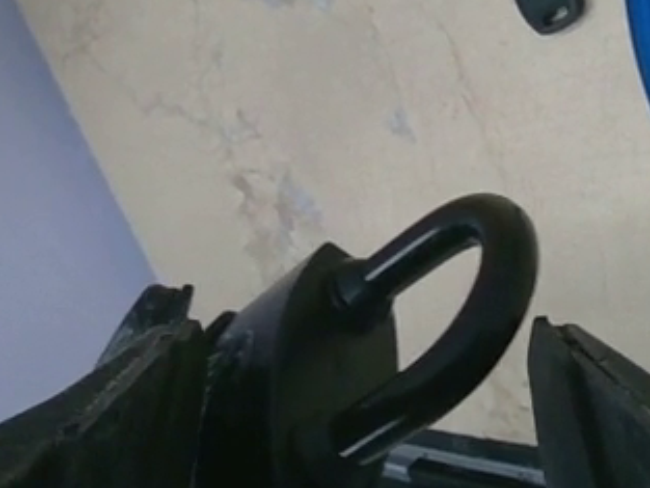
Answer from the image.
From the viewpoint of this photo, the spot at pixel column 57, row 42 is 64 centimetres away.
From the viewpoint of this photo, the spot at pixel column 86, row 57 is 62 centimetres away.
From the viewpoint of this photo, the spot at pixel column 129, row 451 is 11 centimetres away.
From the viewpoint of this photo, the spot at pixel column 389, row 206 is 45 centimetres away.
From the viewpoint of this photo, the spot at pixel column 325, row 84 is 44 centimetres away.
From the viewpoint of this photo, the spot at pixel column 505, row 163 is 38 centimetres away.
